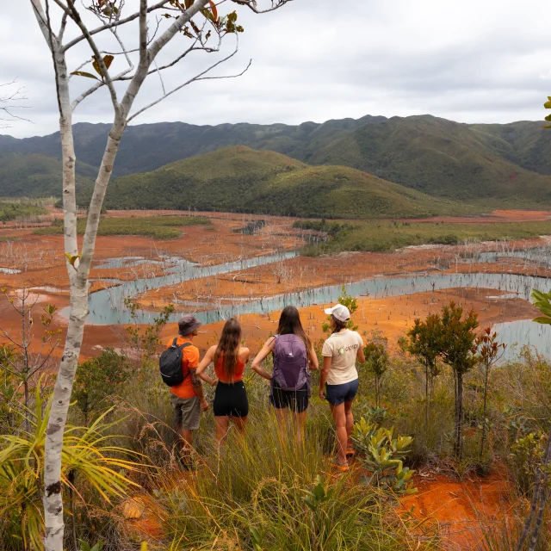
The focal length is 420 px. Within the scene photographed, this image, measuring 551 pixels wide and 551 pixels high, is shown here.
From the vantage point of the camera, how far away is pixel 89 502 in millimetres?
2920

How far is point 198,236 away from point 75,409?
1713 inches

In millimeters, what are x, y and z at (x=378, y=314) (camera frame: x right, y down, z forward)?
(5320, 2026, 21516)

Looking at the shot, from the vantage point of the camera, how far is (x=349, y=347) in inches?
154

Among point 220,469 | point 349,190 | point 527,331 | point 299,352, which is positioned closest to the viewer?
point 220,469

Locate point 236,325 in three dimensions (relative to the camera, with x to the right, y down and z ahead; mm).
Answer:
(-356, 458, 3783)

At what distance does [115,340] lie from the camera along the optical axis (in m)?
18.3

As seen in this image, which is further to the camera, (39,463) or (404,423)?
(404,423)

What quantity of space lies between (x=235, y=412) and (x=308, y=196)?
6480 cm

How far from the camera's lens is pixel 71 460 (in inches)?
96.8

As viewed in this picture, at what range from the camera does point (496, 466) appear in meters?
3.87

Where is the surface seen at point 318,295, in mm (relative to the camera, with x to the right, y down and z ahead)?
(2725, 1268, 26078)

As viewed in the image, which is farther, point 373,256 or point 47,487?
point 373,256

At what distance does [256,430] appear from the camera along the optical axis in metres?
3.39

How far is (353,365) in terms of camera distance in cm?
399

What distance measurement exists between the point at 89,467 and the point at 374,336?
14.4 m

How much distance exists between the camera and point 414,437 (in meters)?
3.97

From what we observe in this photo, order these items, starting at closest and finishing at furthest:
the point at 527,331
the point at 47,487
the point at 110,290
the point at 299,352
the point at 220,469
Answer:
the point at 47,487, the point at 220,469, the point at 299,352, the point at 527,331, the point at 110,290

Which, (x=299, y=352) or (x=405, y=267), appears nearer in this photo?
(x=299, y=352)

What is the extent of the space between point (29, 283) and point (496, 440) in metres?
30.0

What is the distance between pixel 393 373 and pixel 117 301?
19.4 meters

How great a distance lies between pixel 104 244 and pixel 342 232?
2484 centimetres

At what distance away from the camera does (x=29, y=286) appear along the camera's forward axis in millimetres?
26703
